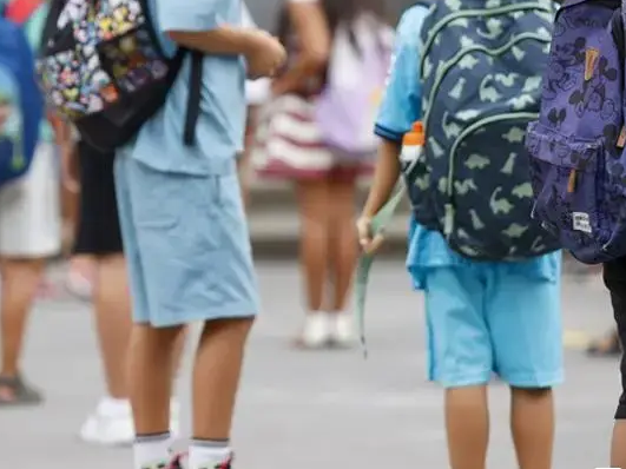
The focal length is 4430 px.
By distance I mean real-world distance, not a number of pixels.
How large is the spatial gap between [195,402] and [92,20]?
112 cm

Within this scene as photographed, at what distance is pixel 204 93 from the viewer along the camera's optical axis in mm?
12011

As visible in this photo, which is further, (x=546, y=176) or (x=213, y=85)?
(x=213, y=85)

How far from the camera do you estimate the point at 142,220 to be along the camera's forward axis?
12079 millimetres

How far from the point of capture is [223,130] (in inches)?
474

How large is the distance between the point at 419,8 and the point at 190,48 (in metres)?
0.74

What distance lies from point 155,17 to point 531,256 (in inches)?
57.4

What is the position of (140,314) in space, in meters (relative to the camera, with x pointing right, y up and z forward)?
(-0.48, -0.22, 12.25)

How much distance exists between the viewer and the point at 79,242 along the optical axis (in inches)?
595

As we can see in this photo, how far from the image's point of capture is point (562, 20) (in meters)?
9.48

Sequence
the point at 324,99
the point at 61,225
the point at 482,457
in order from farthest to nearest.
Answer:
the point at 61,225 → the point at 324,99 → the point at 482,457

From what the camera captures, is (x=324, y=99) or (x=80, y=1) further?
(x=324, y=99)

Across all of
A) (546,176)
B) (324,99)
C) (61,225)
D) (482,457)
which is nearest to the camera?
(546,176)

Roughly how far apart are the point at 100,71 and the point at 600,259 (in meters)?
3.08

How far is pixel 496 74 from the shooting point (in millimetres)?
10947

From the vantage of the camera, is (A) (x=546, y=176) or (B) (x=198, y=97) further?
(B) (x=198, y=97)

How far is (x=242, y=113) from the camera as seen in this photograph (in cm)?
1232

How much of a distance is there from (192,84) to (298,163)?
338 inches

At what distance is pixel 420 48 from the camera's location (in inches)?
444

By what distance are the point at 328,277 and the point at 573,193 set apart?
39.9ft

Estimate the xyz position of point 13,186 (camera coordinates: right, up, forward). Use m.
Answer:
(-1.12, 0.18, 16.54)

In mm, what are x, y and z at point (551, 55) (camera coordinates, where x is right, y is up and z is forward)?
(512, 384, 9534)

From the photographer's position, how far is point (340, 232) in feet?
67.8
